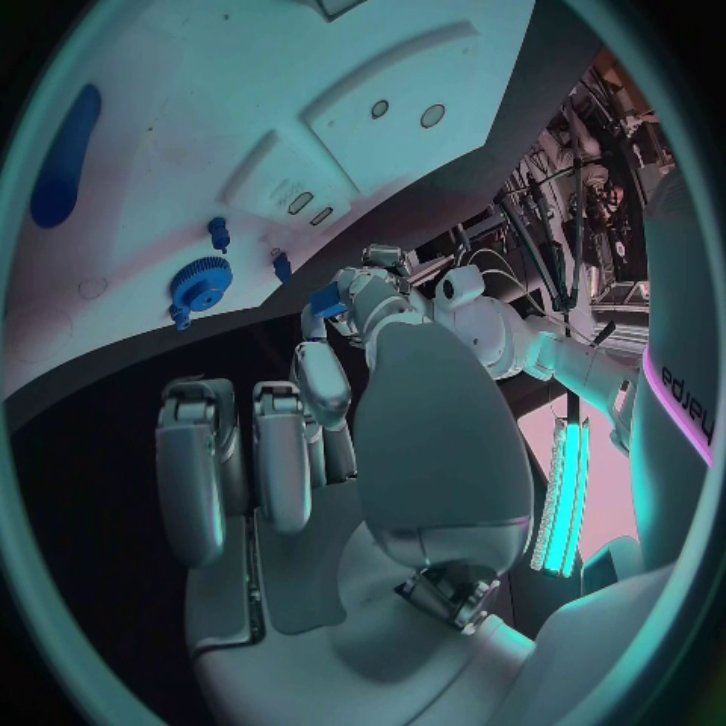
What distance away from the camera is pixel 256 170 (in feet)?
0.303

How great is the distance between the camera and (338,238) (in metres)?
0.269

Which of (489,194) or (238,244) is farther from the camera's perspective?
(489,194)

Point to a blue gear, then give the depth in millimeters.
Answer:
(192,283), 138 millimeters

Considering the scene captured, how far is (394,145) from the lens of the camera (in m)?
0.128

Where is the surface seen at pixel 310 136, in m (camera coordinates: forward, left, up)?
(0.097, 0.030, 0.115)

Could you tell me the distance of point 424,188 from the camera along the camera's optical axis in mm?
238

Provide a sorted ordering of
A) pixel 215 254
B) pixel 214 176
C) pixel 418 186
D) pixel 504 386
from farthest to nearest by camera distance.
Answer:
1. pixel 504 386
2. pixel 418 186
3. pixel 215 254
4. pixel 214 176

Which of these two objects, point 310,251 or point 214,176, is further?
point 310,251

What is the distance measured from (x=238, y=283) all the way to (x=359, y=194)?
0.164 metres

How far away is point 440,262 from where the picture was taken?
1319 mm

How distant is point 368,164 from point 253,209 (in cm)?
9.7

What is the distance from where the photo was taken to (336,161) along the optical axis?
0.121 metres

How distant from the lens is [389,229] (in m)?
0.331

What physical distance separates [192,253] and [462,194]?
1.388 ft

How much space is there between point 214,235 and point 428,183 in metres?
0.262

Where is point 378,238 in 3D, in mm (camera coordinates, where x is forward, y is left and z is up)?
(350, -39, 184)

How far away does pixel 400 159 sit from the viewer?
15.0 centimetres
